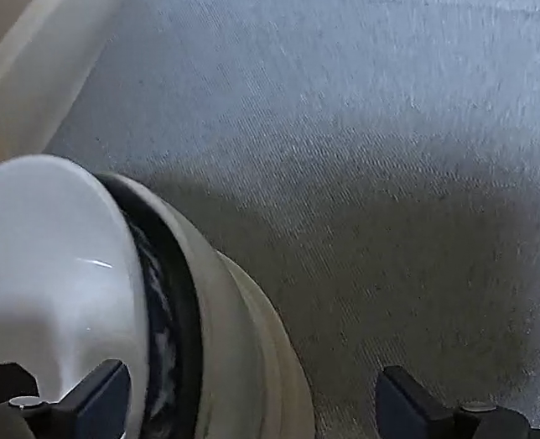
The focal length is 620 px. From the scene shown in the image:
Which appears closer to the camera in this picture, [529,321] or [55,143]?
[529,321]

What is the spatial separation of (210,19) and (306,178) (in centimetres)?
11.0

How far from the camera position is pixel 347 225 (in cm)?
23.2

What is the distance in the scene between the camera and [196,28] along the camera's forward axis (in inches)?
11.93

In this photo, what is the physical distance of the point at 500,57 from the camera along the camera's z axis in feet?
0.789

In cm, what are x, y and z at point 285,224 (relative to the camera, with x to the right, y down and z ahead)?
(0.6, 0.2, 24.1)

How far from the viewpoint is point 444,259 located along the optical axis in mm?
212

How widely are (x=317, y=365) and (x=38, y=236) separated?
0.339ft

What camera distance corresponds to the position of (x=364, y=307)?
215 millimetres

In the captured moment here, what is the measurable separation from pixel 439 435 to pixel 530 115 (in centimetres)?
16.5

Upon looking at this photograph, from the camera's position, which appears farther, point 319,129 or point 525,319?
point 319,129

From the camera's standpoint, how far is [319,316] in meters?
0.219

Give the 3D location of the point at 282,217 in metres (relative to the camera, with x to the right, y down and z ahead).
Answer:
(0.005, -0.001, 0.243)

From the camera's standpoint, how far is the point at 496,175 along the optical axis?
219 millimetres

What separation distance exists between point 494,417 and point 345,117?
17.9 centimetres

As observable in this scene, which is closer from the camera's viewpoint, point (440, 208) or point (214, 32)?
point (440, 208)

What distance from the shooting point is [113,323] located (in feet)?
0.580

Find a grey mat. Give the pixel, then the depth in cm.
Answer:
(470, 103), 23.6 cm
